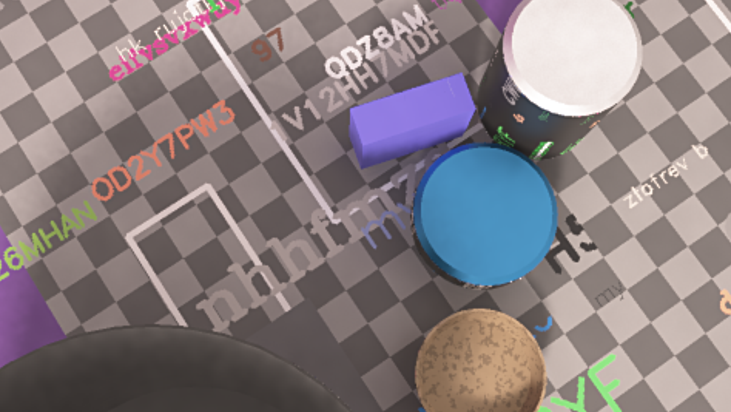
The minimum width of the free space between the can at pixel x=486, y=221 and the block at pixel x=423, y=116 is 11 mm.
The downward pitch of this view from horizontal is 80 degrees.
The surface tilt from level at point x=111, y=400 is 64 degrees.
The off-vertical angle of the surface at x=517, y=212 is 90 degrees.
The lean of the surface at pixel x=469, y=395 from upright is 90 degrees.
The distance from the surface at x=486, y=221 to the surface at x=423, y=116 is 73 mm.
